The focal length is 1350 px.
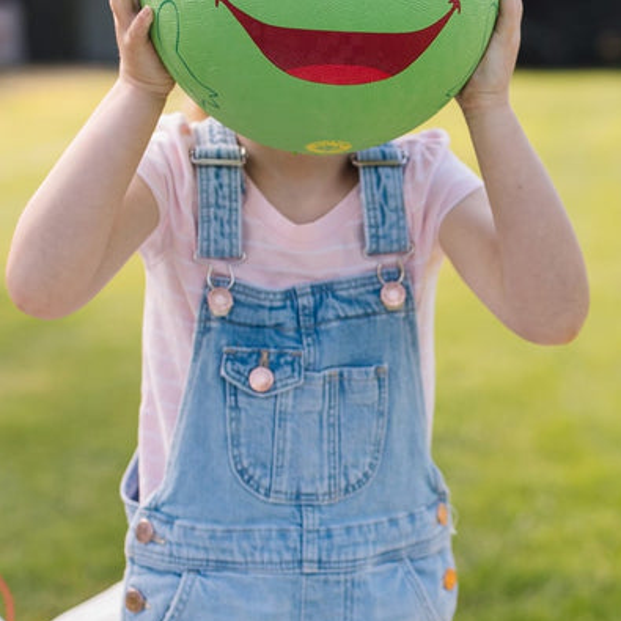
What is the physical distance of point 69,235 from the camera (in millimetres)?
1527

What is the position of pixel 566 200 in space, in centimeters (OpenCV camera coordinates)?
(159, -68, 838)

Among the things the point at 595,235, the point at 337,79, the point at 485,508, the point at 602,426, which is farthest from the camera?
the point at 595,235

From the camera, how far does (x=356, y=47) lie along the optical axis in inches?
54.9

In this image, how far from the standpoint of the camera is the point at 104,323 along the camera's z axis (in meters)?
5.82

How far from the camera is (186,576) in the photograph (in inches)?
62.6

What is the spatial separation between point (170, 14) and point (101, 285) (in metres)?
0.38

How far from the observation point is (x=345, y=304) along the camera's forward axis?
64.2 inches

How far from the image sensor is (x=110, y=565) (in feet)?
11.6

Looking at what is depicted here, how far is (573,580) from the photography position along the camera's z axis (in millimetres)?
3432

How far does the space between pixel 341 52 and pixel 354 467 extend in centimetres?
50

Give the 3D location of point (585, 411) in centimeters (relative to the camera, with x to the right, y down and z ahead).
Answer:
(96, 35, 471)

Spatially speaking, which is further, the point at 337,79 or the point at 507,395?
the point at 507,395

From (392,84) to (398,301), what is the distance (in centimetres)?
31

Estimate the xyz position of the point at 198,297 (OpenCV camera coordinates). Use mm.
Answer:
(-135, -15, 1647)

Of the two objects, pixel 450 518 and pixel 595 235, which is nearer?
pixel 450 518

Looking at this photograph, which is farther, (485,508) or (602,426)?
(602,426)

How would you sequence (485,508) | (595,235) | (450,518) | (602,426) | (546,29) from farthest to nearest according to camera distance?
(546,29) → (595,235) → (602,426) → (485,508) → (450,518)

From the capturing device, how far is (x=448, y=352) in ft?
17.9

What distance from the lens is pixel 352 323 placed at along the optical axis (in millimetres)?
1629

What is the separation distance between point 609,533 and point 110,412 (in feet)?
5.98

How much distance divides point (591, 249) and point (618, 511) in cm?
354

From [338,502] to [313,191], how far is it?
1.24ft
